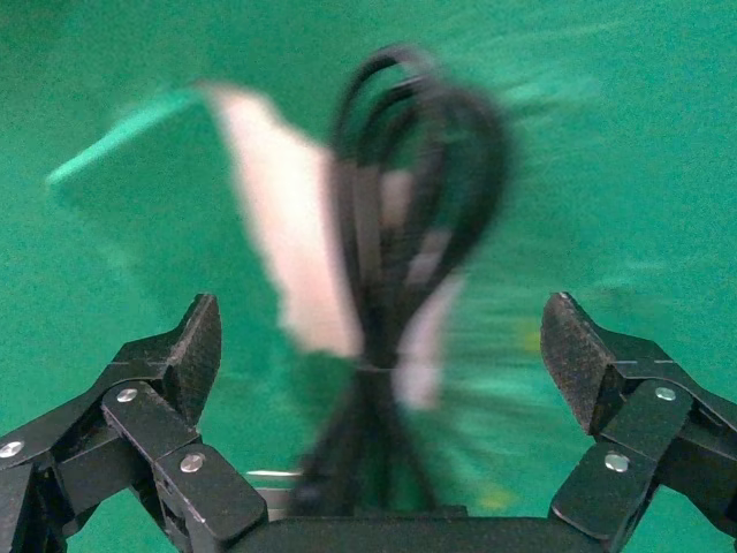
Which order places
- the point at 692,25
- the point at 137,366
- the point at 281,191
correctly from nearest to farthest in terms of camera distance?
the point at 137,366 < the point at 692,25 < the point at 281,191

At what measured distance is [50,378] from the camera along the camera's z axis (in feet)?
0.916

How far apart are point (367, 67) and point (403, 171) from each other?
43mm

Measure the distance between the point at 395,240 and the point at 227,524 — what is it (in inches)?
5.61

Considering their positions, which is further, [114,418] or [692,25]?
[692,25]

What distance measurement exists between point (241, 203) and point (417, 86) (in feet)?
0.302

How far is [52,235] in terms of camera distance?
25.9 cm

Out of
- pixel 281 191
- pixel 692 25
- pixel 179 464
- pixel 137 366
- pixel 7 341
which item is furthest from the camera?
pixel 7 341

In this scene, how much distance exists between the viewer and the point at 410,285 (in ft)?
0.667

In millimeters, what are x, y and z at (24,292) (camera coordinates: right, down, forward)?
(-193, 9, 272)

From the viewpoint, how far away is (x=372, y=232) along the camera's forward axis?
20.0cm

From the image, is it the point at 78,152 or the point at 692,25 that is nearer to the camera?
the point at 692,25

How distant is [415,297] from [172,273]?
0.398ft

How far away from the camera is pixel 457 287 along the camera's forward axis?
0.683 feet

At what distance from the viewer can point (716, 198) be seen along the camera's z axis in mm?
177

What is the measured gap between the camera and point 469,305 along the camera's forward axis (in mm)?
208

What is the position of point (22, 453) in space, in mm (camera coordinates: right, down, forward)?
(-63, 32, 88)

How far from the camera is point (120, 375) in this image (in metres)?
0.112

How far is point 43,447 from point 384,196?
14.4 centimetres

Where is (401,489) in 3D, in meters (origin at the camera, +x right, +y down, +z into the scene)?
(0.014, 0.092, 0.215)

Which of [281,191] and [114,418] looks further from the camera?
[281,191]

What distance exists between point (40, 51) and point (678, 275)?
300 millimetres

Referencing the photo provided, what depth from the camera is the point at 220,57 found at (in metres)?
0.214
